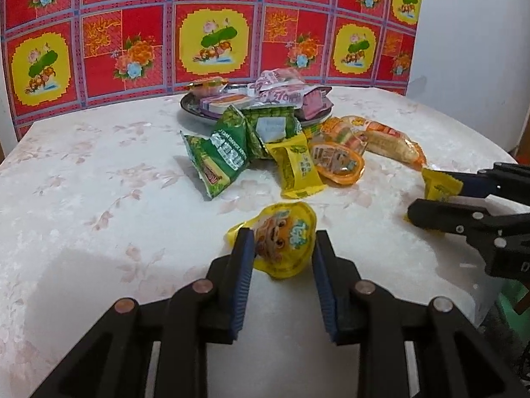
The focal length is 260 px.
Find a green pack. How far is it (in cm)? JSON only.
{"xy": [218, 158], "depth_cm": 17.0}
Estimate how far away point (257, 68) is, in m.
0.430
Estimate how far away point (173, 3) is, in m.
0.310
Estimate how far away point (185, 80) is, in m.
0.384
